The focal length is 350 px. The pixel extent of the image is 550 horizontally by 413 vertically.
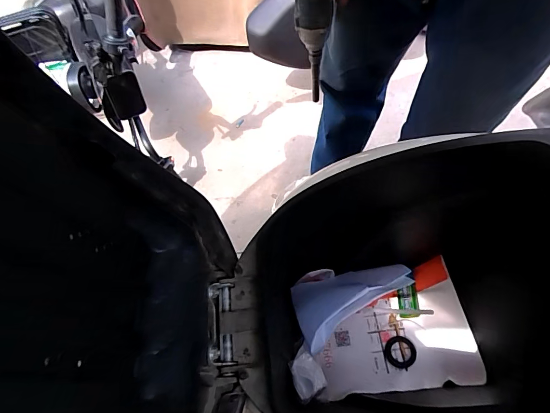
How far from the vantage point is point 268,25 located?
1.037 m

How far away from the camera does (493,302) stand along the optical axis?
0.462m

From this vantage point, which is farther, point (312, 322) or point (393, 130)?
point (393, 130)

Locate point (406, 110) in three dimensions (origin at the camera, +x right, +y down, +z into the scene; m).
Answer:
(0.473, -0.346, 1.258)

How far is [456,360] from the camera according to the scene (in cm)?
50.8

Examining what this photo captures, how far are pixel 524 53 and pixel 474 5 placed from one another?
9.0 cm

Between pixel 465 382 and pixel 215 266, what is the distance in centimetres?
38.5

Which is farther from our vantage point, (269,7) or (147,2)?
(147,2)

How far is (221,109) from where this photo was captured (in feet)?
4.227

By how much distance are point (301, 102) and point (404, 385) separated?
39.60 inches

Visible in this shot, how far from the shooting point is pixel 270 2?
1.008 metres

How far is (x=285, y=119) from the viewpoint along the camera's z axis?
1262 millimetres

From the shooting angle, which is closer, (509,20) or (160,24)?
(509,20)

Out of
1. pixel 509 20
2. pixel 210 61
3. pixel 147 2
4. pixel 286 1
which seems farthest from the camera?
pixel 210 61

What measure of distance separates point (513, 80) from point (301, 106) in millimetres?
853

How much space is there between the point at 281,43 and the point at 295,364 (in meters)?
0.940

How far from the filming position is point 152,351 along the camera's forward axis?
0.329 m

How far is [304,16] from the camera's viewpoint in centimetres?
54.0

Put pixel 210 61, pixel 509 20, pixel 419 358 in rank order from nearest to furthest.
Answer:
pixel 509 20, pixel 419 358, pixel 210 61

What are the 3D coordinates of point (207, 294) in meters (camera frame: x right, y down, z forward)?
(-0.076, 0.099, 0.392)

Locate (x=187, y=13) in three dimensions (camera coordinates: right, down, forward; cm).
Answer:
(-32.6, -71.5, 129.2)

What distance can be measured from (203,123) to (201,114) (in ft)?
0.145

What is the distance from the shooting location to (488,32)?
0.449 m
